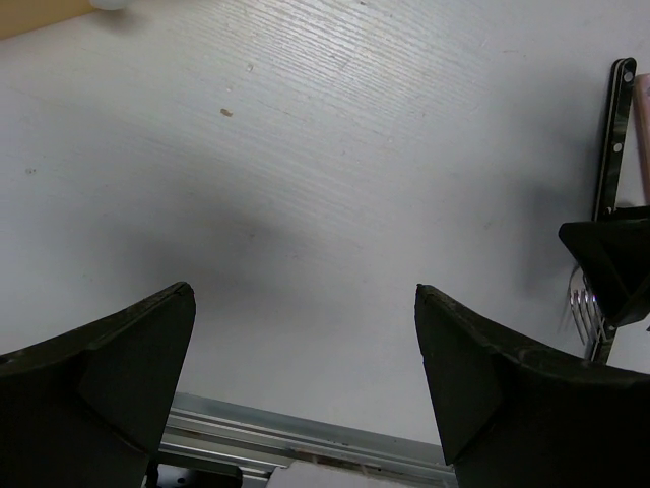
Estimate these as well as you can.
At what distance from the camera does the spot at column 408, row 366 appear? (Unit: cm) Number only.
32.9
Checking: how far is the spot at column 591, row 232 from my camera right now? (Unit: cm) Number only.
25.1
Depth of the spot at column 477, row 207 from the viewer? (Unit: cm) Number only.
28.7
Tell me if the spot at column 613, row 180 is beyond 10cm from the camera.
yes
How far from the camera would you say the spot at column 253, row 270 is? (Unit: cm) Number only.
27.8
